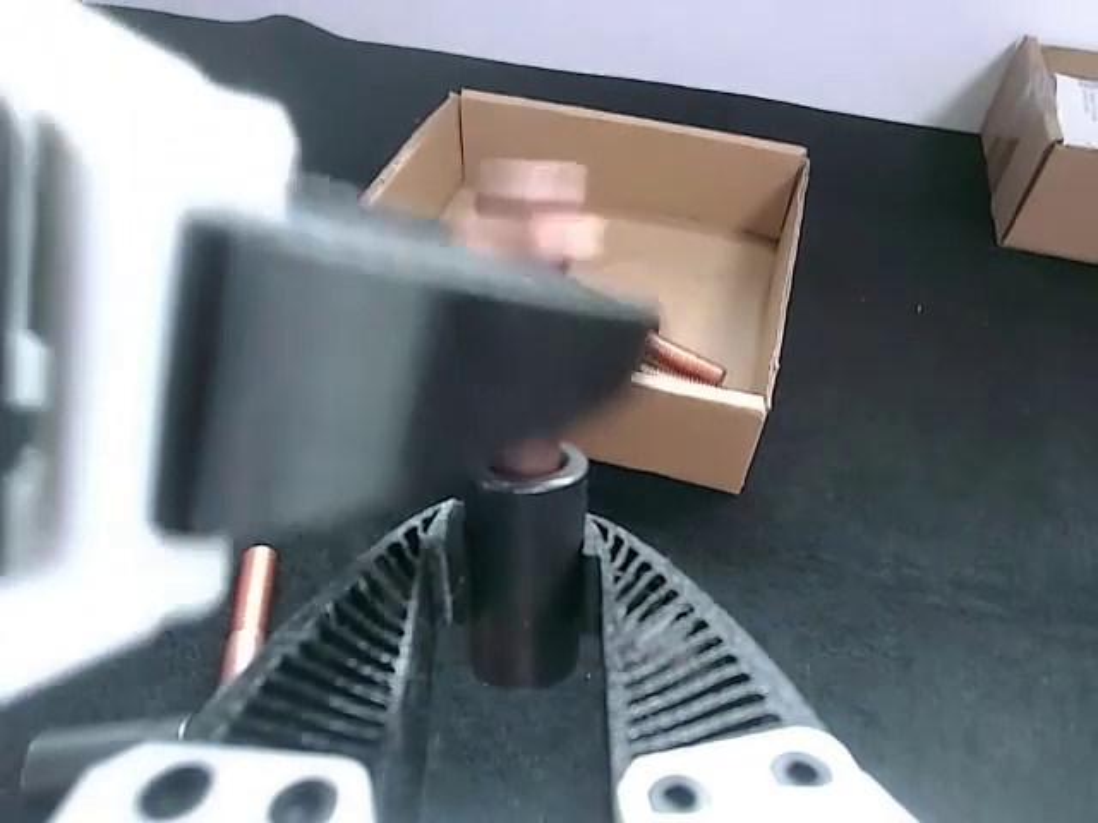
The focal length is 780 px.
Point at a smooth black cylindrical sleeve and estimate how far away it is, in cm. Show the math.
Location: (524, 600)
Opposite edges: (469, 563), (582, 566)
Apparent span = sqrt((582 - 469)^2 + (566 - 563)^2) = 113 px
True span ≈ 1.7 cm
Depth = focal length * true span / apparent span = 780 * 1.7 / 113 = 11.7 cm
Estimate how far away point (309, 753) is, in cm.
7.9
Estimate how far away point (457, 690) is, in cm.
19.9
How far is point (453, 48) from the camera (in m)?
0.43
